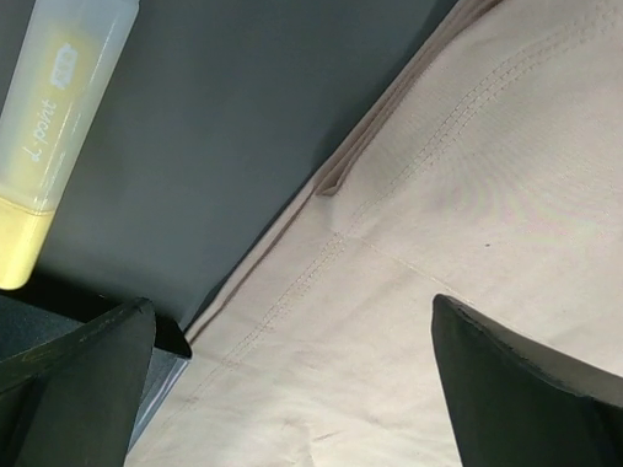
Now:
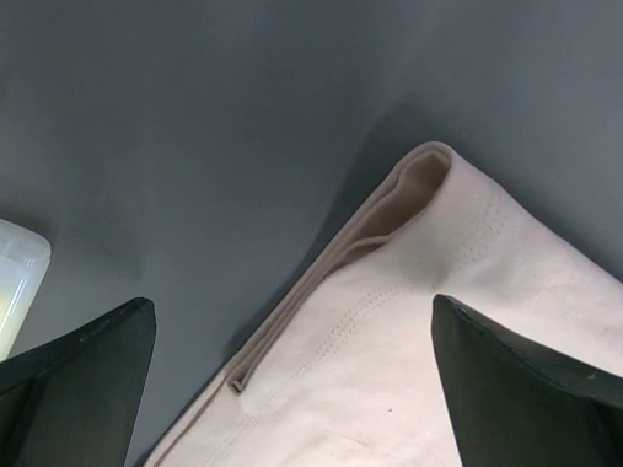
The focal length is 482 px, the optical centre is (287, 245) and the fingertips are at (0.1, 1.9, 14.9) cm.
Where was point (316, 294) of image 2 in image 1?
[432, 69]
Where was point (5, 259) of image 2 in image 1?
out of view
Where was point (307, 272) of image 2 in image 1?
[425, 45]
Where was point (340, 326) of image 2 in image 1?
[454, 116]
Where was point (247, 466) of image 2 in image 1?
[324, 306]
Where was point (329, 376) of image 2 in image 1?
[428, 191]
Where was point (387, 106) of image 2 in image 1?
out of view
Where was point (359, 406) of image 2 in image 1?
[454, 236]
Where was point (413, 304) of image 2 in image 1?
[547, 87]
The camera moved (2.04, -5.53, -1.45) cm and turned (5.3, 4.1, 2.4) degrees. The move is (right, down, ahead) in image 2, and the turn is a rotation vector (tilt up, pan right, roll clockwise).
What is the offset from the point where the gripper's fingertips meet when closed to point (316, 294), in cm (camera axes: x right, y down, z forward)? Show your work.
In image 1: (432, 69)
Lens distortion: small
With the camera's turn undone = (432, 69) rotated by (-5.3, -4.1, -2.4) degrees = (385, 116)
Parallax in y = 116 - 294 = -178 px
Pixels from centre = 116 - 245 = -129 px
Depth = (focal length * move down - pixels from centre * move ahead) / parallax = (482 * (-5.53) - (-129) * (-1.45)) / (-178) = (-2665.46 - 187.05) / (-178) = -2852.51 / (-178) = 16.0 cm
Right of the camera = (x - centre x) * depth / focal length = (316 - 287) * 16.0 / 482 = 1.0 cm
Down from the camera = (y - centre y) * depth / focal length = (294 - 245) * 16.0 / 482 = 1.6 cm
From the fingertips = (right, down, depth) - fingertips = (1.0, 1.6, 16.0) - (0.1, 1.9, 14.9) = (0.9, -0.3, 1.1) cm
Between the fingers? maybe
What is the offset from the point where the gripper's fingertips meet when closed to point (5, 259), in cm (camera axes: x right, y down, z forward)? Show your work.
In image 1: out of view, so can't triangulate
Depth by eye ~ 13.7 cm
Right of the camera = (x - centre x) * depth / focal length = (5 - 287) * 13.7 / 482 = -8.0 cm
Down from the camera = (y - centre y) * depth / focal length = (259 - 245) * 13.7 / 482 = 0.4 cm
From the fingertips = (right, down, depth) - fingertips = (-8.0, 0.4, 13.7) - (0.1, 1.9, 14.9) = (-8.1, -1.5, -1.2) cm
Between the fingers? no
